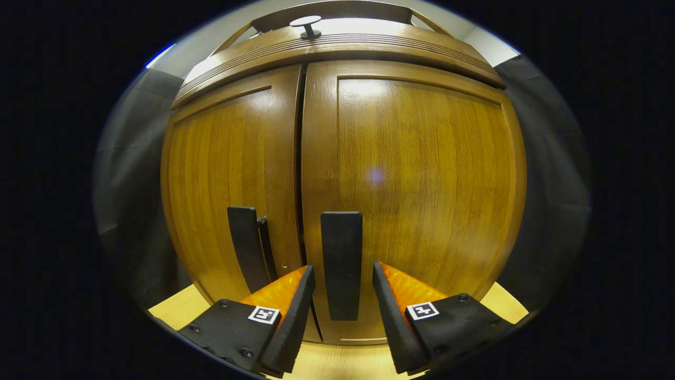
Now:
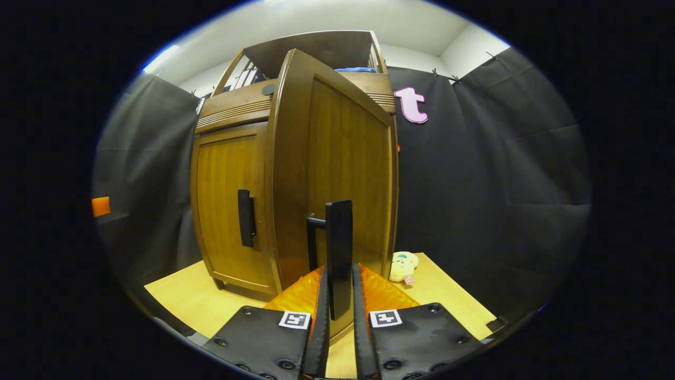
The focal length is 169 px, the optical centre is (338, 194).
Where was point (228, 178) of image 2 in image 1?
[211, 177]
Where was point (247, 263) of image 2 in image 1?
hidden
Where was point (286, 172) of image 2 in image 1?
moved
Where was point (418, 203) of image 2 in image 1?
hidden
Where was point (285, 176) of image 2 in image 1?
moved
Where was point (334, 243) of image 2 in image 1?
moved
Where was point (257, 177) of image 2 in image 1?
[270, 174]
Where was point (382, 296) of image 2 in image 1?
on the gripper
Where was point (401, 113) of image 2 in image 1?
hidden
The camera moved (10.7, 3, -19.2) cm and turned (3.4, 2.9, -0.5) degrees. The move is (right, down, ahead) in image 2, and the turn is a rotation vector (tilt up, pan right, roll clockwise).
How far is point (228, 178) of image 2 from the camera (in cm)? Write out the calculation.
Same point in image 1: (211, 177)
Lens distortion: too large to triangulate
Estimated depth ~ 34.7 cm
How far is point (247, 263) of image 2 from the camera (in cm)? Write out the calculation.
Same point in image 1: hidden, so can't triangulate
Estimated depth ~ 37.2 cm
